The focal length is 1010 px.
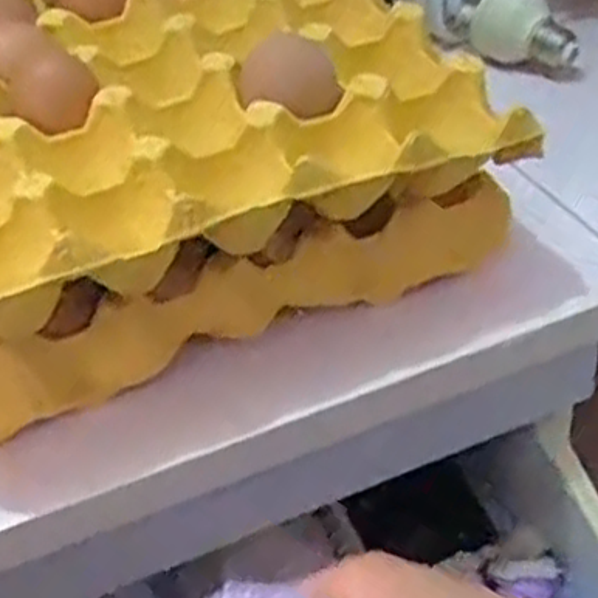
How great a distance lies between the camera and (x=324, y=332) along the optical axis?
0.490 meters

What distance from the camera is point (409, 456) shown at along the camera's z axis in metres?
0.513

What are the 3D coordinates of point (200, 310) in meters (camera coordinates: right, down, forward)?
(-0.045, 0.006, 0.467)

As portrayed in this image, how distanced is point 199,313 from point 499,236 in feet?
0.509

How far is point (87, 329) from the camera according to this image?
17.47 inches

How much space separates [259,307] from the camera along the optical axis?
1.569 ft

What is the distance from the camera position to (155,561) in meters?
0.469

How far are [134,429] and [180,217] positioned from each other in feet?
0.372

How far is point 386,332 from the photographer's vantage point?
499 mm

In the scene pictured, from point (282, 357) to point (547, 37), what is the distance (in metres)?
0.324

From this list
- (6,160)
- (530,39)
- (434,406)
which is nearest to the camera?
(6,160)

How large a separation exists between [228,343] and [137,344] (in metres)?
0.043

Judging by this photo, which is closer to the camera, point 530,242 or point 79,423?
point 79,423

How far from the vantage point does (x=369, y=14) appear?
51.9cm

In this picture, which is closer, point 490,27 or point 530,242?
point 530,242

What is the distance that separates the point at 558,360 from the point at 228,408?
16.9cm

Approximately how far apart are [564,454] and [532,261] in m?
0.112

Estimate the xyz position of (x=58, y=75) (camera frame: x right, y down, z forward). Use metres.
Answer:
(-0.109, -0.101, 0.468)

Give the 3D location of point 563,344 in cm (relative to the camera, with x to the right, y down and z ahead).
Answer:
(13.2, 2.3, 50.0)

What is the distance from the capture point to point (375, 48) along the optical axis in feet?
1.578

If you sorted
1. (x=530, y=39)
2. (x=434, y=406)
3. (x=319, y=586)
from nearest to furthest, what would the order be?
1. (x=319, y=586)
2. (x=434, y=406)
3. (x=530, y=39)

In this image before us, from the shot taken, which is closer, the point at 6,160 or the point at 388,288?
the point at 6,160

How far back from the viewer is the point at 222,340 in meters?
0.470
